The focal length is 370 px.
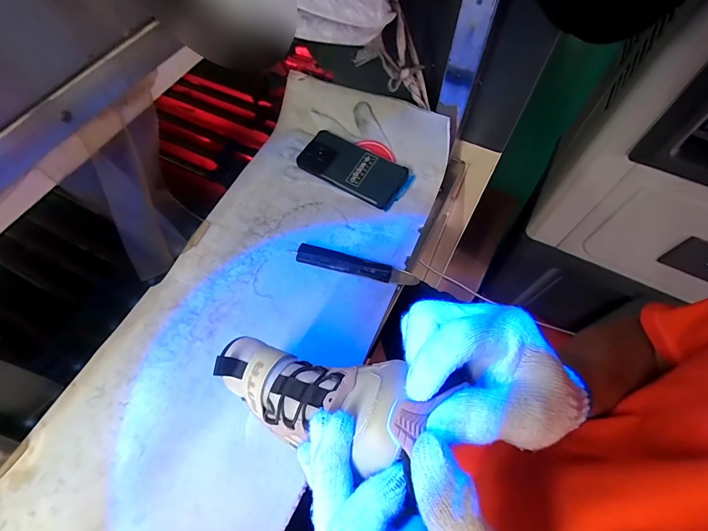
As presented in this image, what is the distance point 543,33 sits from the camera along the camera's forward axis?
415 mm

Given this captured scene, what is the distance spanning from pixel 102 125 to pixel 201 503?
390 millimetres

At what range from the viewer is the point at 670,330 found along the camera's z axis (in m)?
0.32

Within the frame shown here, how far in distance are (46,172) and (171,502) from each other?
34.4 centimetres

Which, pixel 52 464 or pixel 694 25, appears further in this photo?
pixel 694 25

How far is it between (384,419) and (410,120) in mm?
449

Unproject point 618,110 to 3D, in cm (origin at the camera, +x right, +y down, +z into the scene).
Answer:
(43.3, -25.3, 59.7)

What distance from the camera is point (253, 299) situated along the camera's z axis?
0.48 m

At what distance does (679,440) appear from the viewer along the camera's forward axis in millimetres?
241

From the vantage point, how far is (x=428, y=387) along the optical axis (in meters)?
0.21

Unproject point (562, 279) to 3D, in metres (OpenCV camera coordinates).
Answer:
(0.507, 0.033, 0.888)

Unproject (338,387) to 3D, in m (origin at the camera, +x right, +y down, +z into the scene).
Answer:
(-0.012, 0.093, 0.277)

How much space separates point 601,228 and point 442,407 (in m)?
0.66

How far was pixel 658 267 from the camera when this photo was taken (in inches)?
27.94

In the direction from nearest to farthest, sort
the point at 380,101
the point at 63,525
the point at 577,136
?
the point at 63,525
the point at 380,101
the point at 577,136

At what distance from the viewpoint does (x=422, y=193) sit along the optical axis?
22.06 inches

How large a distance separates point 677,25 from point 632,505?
0.57 meters

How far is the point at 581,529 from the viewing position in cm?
25.7

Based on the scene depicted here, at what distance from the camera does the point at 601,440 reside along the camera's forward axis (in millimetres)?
302

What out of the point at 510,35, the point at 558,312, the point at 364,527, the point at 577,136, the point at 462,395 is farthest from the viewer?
the point at 558,312

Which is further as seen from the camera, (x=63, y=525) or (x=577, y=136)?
(x=577, y=136)

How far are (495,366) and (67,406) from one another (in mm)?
472

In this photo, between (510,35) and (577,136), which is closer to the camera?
(510,35)
